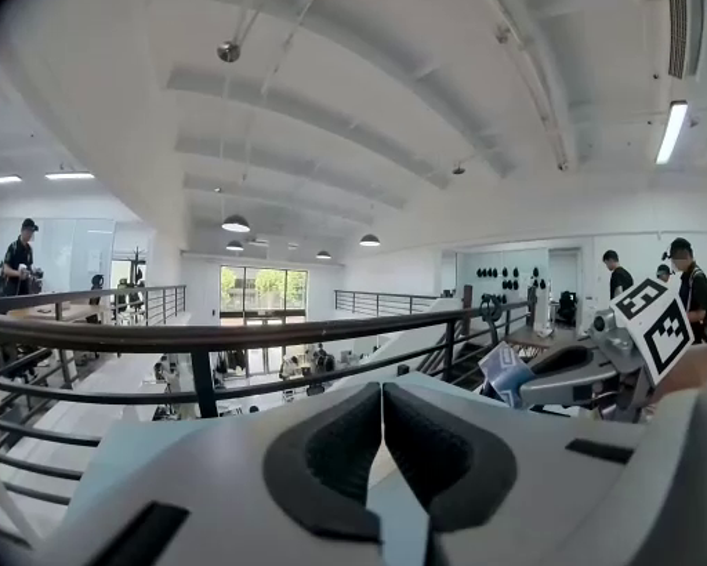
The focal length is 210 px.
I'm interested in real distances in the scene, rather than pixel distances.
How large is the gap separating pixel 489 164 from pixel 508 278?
3.17 m

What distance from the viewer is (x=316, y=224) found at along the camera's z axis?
20.829 ft

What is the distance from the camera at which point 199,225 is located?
5557 millimetres

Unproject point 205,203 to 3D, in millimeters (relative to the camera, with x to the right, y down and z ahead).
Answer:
(-4059, -2130, 4950)

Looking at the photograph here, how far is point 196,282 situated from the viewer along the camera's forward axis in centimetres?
578.0

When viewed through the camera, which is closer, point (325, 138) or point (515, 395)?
point (515, 395)

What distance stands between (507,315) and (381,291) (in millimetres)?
3974

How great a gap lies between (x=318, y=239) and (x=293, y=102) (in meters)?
4.16

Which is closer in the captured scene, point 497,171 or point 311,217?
point 497,171

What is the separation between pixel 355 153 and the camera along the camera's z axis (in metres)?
3.74

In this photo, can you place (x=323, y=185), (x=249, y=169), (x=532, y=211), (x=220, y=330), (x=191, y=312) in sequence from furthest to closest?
(x=191, y=312) > (x=323, y=185) > (x=249, y=169) > (x=532, y=211) > (x=220, y=330)

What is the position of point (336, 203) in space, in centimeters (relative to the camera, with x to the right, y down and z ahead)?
(-51.7, -226.3, 576.1)

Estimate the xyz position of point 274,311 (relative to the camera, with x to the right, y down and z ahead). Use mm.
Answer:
(-2437, 859, 6242)

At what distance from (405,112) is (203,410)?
3.80 metres

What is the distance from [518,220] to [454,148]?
1.89 meters

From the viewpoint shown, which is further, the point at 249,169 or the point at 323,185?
the point at 323,185

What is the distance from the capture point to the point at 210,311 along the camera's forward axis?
233.25 inches

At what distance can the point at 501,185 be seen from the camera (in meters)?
3.49

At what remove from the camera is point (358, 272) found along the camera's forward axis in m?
6.50

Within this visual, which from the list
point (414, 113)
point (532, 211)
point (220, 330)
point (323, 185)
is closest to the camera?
point (220, 330)

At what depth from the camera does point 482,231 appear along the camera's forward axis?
3886mm

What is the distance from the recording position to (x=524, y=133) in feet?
7.24

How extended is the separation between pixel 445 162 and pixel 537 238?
2.39 m
